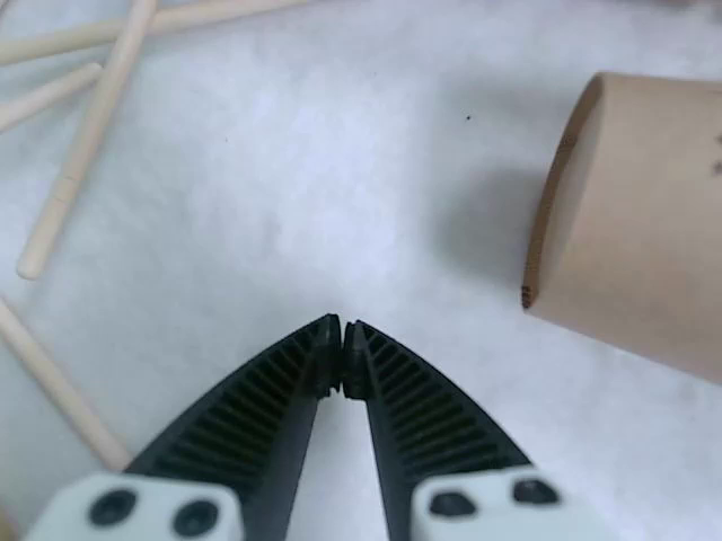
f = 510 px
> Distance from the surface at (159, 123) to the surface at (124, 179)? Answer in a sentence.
The estimated distance from the surface at (159, 123) to the surface at (124, 179) is 2.2cm.
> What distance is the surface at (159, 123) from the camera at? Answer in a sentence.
The camera sees the surface at (159, 123) at a depth of 17.0cm.
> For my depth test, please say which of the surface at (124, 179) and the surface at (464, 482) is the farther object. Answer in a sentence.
Of the surface at (124, 179) and the surface at (464, 482), the one sitting further away is the surface at (124, 179).
